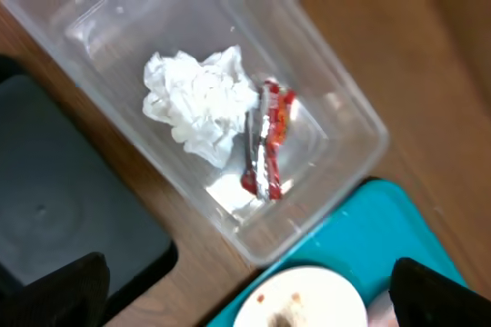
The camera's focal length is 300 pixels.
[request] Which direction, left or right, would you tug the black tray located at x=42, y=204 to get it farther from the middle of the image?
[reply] Left
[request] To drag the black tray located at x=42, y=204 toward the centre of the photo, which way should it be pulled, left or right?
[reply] Right
